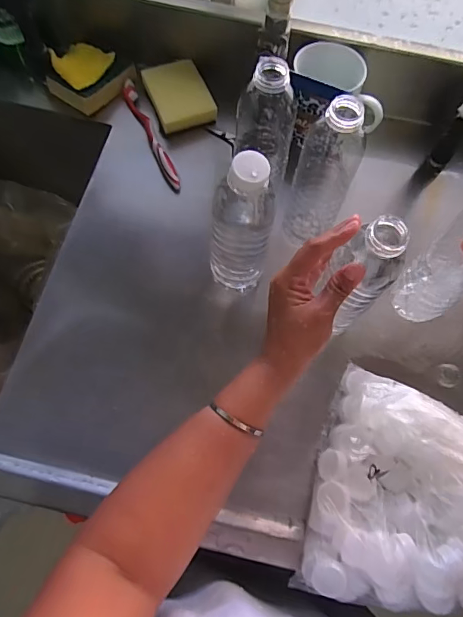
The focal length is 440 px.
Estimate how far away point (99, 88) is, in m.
0.606
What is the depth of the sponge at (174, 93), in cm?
61.7
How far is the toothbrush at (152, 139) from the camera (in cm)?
60.5
